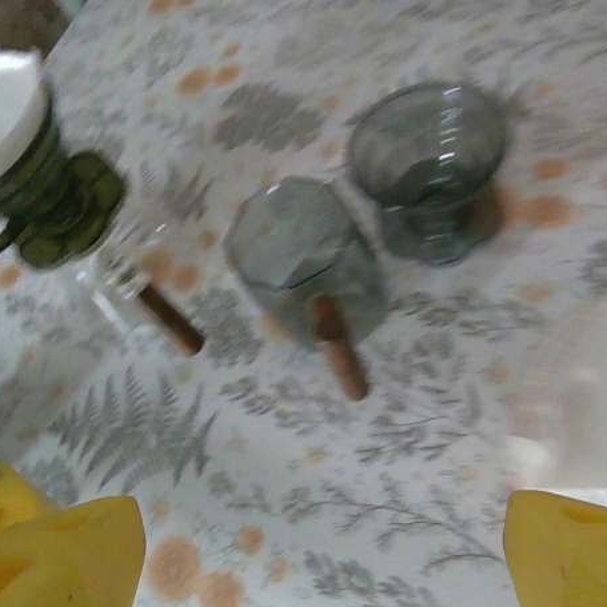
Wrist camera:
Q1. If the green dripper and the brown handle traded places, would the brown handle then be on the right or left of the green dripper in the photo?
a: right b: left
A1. b

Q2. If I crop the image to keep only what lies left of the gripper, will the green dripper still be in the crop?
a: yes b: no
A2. a

